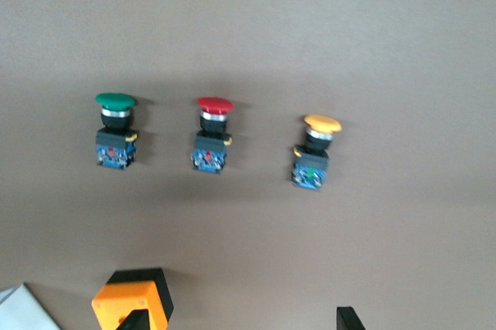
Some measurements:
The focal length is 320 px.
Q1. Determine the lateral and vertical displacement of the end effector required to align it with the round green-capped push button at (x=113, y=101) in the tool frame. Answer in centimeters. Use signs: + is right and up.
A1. -14.3, 13.9

